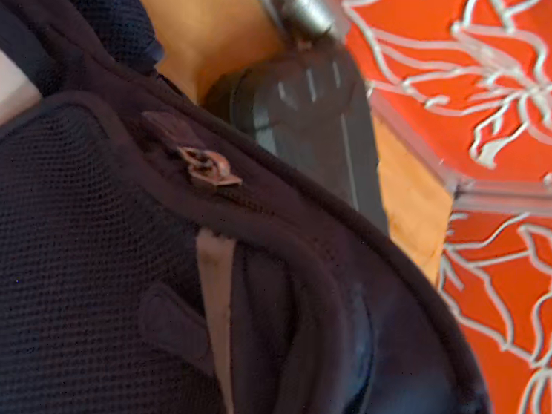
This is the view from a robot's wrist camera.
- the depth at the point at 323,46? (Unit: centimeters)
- 39.3 cm
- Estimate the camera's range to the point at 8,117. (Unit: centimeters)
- 14.6 cm
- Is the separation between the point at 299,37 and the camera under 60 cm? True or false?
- true
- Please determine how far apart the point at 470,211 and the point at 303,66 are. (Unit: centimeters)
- 53.6 cm
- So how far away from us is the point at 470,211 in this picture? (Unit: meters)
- 0.801 m
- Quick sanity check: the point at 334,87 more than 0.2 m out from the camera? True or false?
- true
